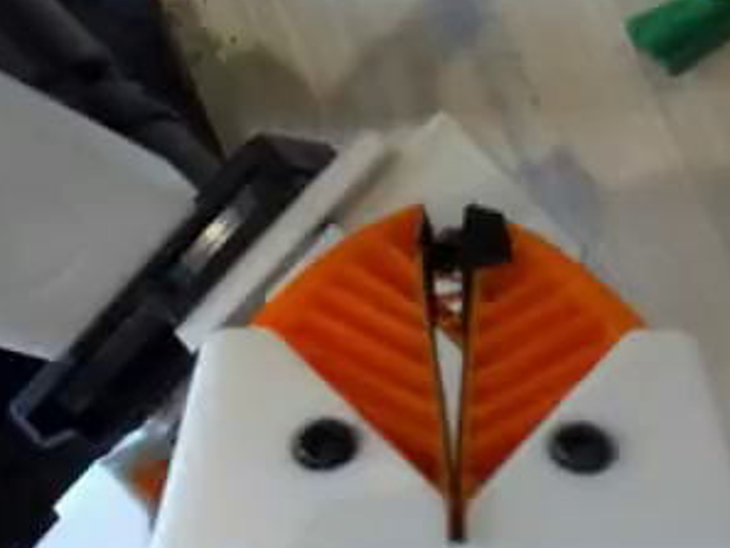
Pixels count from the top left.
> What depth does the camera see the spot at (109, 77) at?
26.4 cm
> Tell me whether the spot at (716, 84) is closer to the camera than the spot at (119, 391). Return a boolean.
false
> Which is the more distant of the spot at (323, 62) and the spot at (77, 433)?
the spot at (323, 62)
